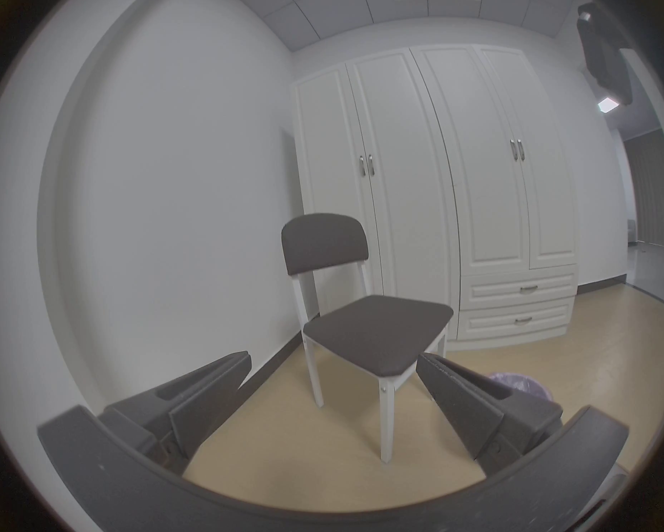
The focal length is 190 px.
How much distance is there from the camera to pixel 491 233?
713 mm

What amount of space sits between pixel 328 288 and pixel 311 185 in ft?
1.944

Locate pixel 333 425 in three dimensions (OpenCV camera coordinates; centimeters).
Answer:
(0.5, 63.0, 59.3)

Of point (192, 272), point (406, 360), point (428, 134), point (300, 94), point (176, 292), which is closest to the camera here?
point (406, 360)

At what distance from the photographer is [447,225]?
788 mm

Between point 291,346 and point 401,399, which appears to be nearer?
point 401,399

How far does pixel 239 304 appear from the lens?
829mm

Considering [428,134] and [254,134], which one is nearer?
[428,134]

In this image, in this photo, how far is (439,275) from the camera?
0.846m

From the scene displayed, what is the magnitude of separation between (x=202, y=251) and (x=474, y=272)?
1249 mm

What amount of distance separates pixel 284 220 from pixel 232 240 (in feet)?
1.502

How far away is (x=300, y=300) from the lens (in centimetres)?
60.7

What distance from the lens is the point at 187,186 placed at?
59.9 centimetres

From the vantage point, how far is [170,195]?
537 millimetres

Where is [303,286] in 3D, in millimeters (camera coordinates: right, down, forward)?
(-205, 146, 1330)

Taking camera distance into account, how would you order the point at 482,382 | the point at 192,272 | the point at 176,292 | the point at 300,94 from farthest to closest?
the point at 300,94 → the point at 192,272 → the point at 176,292 → the point at 482,382

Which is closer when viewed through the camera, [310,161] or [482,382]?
[482,382]

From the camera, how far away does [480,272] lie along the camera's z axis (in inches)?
30.11

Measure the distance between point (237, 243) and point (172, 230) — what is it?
1.076 feet

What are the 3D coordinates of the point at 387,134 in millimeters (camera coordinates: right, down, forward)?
(281, -665, 791)

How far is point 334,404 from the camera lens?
69.9 centimetres

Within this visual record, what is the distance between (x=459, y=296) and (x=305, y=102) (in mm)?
1406

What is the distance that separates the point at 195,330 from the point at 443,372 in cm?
82.1
